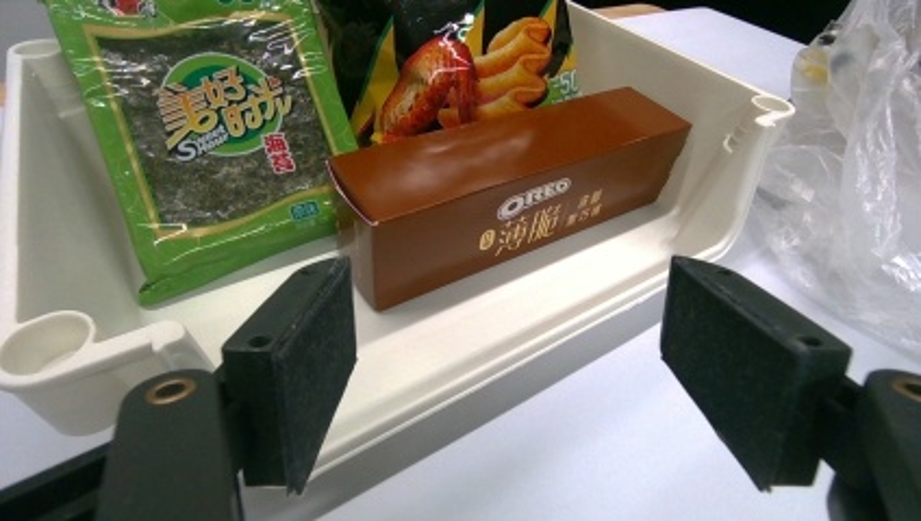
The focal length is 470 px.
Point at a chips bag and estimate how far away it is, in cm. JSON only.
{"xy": [457, 66], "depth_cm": 21.9}
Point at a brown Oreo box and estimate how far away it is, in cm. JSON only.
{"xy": [511, 196], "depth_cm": 20.5}
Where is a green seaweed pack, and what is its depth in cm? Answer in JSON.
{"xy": [205, 131], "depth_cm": 21.1}
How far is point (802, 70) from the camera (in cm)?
24.6
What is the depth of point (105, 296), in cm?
16.7
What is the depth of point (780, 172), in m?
0.267
